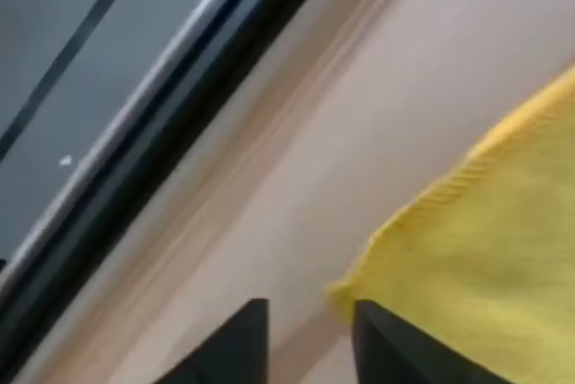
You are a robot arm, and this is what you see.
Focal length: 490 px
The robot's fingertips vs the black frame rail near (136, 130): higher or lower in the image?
Lower.

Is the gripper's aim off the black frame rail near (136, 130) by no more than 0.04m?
No.

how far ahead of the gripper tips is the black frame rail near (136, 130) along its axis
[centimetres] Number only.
9.5

